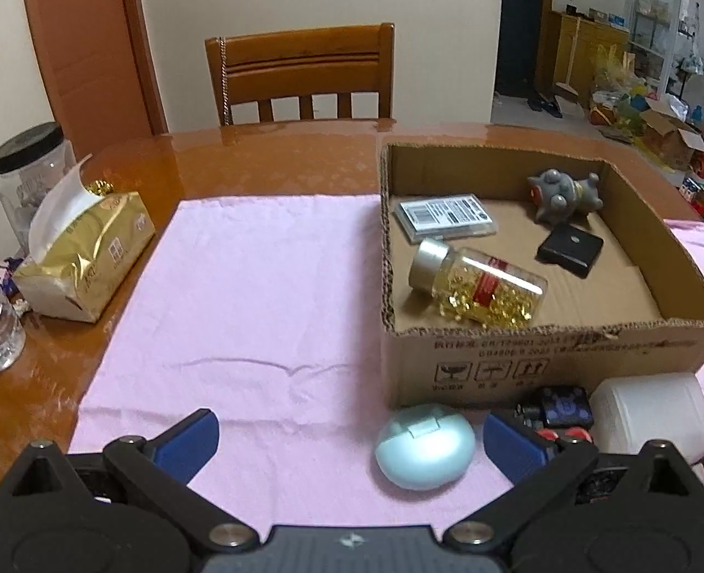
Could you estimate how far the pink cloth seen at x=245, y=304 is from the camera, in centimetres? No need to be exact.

33 cm

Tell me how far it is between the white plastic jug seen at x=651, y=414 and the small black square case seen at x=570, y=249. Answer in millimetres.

175 mm

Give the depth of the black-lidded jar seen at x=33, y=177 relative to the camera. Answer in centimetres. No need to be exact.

32 cm

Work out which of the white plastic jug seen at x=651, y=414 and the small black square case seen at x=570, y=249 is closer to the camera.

the white plastic jug

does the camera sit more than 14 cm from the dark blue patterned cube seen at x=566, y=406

yes

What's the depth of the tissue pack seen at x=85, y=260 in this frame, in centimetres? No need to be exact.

31 cm

